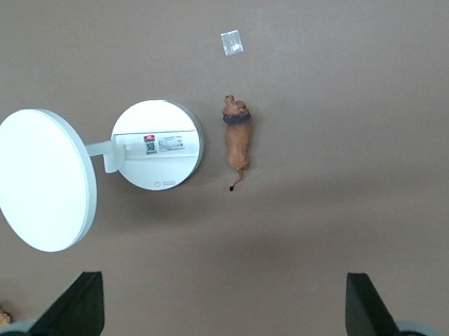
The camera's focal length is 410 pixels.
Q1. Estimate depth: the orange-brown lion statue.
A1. I'd say 501mm.

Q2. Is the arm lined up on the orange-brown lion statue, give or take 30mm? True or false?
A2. true

